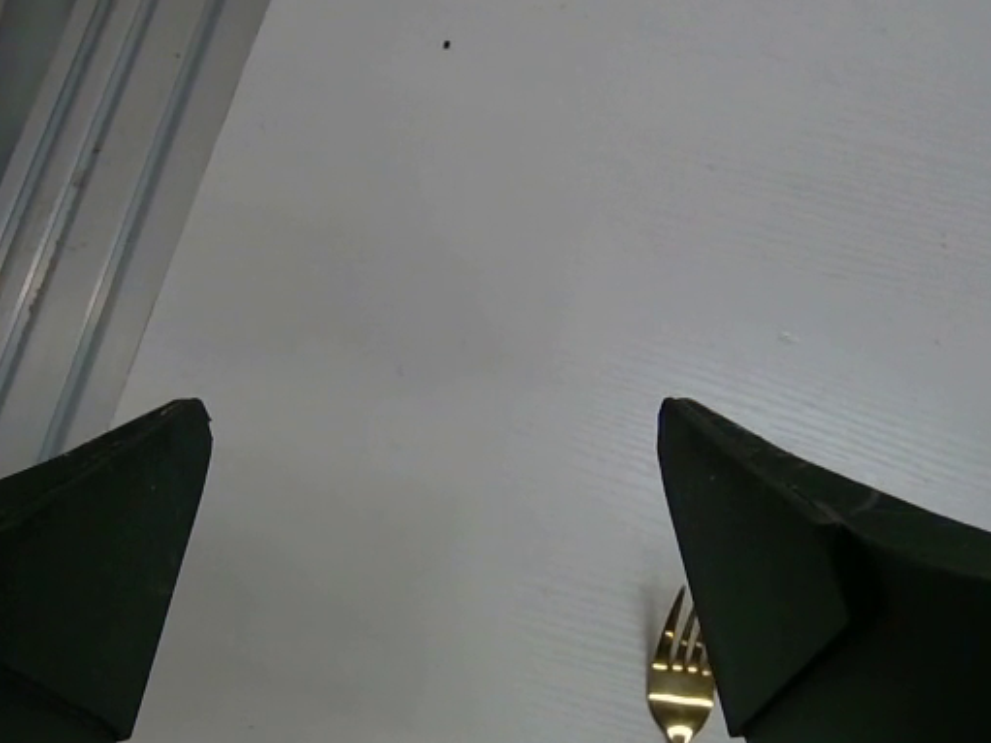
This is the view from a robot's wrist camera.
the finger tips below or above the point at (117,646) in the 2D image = above
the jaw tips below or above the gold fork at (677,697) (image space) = above
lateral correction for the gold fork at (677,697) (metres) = right by 0.08
